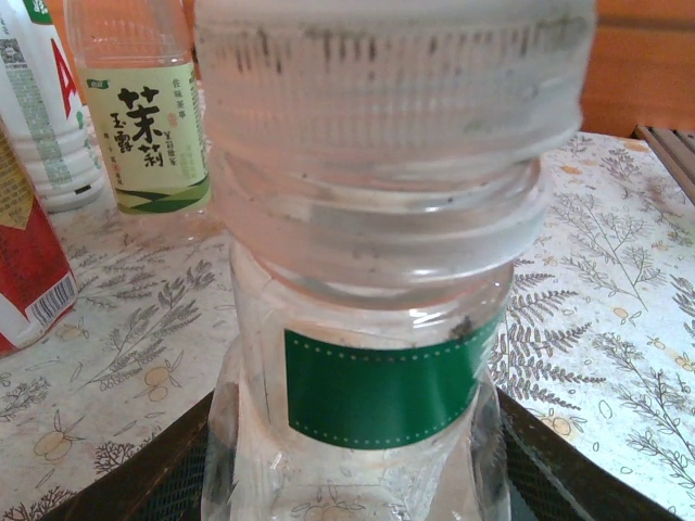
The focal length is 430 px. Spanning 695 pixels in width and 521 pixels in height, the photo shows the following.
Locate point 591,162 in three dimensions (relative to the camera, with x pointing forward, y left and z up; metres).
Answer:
(0.464, -0.268, 0.107)

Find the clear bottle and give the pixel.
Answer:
(380, 391)

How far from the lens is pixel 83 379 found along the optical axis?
0.654 ft

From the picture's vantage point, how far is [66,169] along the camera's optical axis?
312 mm

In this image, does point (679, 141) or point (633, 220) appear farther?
point (679, 141)

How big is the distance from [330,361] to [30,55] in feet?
1.087

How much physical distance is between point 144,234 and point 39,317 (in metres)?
0.088

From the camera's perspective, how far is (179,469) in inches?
2.50

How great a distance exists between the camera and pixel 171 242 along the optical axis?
29.1 cm

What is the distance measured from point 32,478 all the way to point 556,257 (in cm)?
31.8

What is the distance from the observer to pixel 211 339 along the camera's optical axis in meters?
0.224

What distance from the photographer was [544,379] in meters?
0.211

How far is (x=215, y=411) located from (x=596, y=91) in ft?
2.160

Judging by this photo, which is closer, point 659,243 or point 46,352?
point 46,352

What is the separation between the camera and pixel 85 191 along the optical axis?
32.9 cm

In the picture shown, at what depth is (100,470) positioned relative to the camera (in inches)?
6.48

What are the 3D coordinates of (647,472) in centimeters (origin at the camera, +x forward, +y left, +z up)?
(17.4, -12.4, -8.8)

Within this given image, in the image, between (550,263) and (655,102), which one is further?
(655,102)
